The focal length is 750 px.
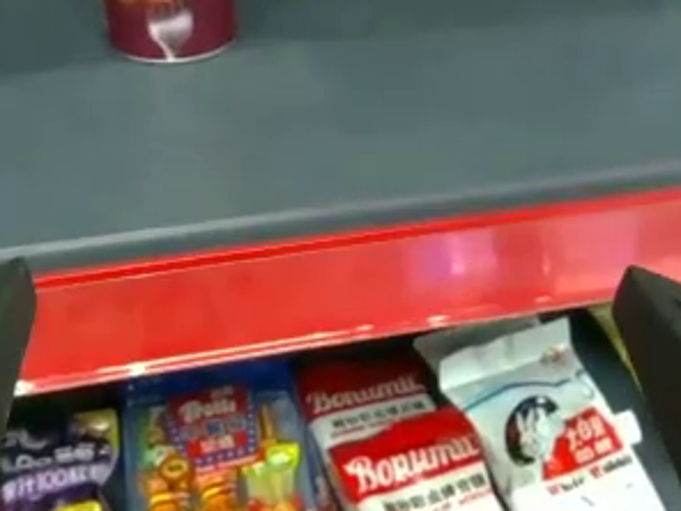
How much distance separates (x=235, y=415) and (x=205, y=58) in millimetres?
378

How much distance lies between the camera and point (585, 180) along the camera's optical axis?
0.965 feet

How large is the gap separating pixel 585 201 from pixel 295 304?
116 mm

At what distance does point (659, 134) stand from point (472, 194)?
0.303 feet

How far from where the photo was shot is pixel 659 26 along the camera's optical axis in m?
0.405

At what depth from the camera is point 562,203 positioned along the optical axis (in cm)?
28.9

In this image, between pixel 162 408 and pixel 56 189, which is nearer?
pixel 56 189

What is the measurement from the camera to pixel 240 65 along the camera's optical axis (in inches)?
14.32

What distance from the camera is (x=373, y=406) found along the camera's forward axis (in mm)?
679

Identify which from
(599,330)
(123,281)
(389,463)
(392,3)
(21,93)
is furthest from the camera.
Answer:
(599,330)

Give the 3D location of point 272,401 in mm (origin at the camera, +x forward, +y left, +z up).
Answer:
(677, 64, -136)

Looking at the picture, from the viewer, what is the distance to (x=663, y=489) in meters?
0.669

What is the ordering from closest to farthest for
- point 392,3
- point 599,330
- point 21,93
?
point 21,93 → point 392,3 → point 599,330

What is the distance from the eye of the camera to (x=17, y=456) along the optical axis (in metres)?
0.629

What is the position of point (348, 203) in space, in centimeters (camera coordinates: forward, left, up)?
(27.4, -0.2, 1.8)

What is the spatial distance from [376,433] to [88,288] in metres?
0.443

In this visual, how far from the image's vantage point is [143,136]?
0.310m

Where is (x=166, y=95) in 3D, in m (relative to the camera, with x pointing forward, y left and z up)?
(0.340, 0.079, 0.071)

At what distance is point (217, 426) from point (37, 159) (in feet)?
1.318

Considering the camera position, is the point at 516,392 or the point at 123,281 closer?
the point at 123,281

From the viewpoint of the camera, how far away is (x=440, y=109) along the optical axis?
1.095 feet

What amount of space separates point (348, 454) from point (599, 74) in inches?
15.13

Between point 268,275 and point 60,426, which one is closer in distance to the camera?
point 268,275
